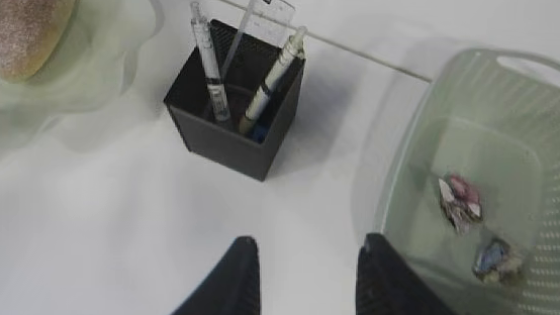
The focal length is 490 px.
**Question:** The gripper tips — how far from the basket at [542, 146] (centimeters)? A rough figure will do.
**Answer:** Roughly 38 cm.

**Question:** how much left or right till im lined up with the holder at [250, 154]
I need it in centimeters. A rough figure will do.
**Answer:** 4 cm left.

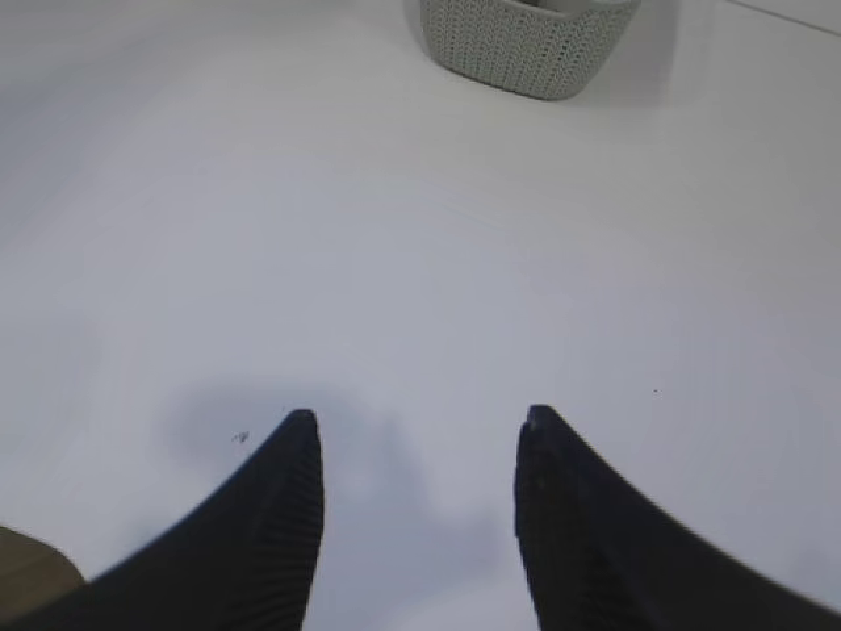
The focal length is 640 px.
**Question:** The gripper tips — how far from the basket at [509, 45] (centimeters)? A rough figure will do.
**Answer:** Roughly 37 cm.

